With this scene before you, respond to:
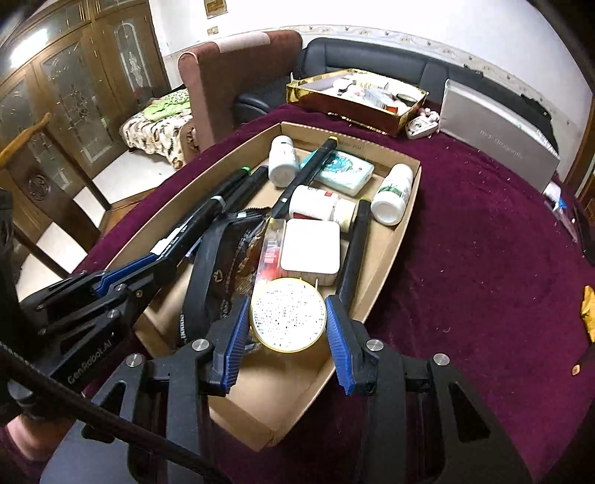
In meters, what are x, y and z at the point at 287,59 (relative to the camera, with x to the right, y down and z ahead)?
(0.009, -1.308, 1.233)

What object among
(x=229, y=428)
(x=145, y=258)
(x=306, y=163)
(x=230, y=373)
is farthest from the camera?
(x=306, y=163)

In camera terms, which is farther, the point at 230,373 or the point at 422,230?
the point at 422,230

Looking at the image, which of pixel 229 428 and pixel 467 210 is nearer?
pixel 229 428

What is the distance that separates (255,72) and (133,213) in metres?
1.341

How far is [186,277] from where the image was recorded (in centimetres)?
19.6

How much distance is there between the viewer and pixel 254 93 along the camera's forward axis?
1.107 meters

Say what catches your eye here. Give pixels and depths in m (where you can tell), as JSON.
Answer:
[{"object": "white charger", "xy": [310, 245], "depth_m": 0.178}, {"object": "grey carton", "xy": [498, 130]}, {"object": "round yellow tin", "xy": [286, 315], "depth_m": 0.111}, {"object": "gold box", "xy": [353, 97]}]

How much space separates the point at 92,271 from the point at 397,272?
13.21 inches

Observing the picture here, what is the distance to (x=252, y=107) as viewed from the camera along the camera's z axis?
1.097m

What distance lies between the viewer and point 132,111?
6.642 feet

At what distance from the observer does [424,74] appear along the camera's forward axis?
0.847 meters

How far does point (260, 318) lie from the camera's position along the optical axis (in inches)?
4.29

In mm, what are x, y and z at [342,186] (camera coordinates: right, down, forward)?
(60, -63, 234)

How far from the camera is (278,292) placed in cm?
11.7

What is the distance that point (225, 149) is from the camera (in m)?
0.315

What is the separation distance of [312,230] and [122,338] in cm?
15.5

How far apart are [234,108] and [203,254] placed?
1.327 m
